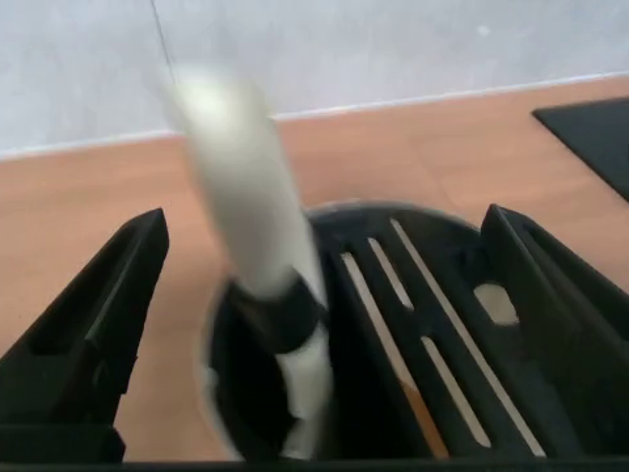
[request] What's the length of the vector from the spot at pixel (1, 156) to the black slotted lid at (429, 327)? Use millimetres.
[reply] 658 mm.
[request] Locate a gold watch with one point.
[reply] I can't answer that: there isn't a gold watch in the photo.
